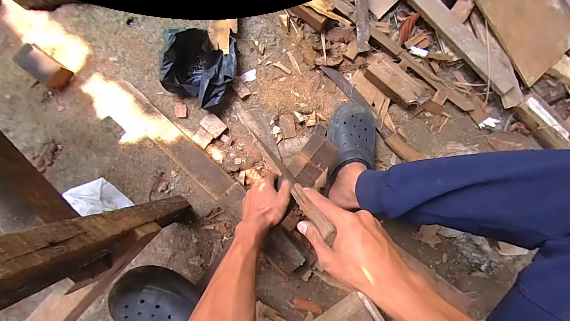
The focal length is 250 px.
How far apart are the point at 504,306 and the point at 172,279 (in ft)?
1.656

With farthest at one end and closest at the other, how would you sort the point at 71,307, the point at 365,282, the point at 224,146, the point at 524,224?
the point at 224,146
the point at 71,307
the point at 524,224
the point at 365,282

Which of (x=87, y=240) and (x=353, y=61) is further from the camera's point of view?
(x=353, y=61)

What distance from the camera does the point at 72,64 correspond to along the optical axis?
63.5 cm

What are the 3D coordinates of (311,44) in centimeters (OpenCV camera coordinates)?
(6.9, -30.6, 67.1)

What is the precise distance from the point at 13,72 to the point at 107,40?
23.6 cm

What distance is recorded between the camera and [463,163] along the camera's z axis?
14.87 inches

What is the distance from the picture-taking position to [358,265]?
26.7cm

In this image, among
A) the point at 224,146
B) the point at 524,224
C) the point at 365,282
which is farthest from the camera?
the point at 224,146

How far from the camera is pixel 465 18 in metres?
0.632

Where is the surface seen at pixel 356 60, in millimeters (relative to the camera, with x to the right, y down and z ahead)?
(191, -268, 677)

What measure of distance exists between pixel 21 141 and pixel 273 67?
0.644 metres

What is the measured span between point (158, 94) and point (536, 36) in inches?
38.02

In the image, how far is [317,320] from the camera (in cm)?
61.2

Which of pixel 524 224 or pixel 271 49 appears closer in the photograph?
pixel 524 224

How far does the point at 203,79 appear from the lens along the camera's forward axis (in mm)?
589

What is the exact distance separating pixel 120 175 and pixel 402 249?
711mm

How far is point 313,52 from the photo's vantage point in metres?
0.668

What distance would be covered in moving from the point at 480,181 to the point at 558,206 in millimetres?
79

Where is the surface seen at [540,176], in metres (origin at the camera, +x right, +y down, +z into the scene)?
(0.296, 0.019, 0.294)

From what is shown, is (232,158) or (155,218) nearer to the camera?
(155,218)

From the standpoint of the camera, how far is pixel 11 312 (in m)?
0.593

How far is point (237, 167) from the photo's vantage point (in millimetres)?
632
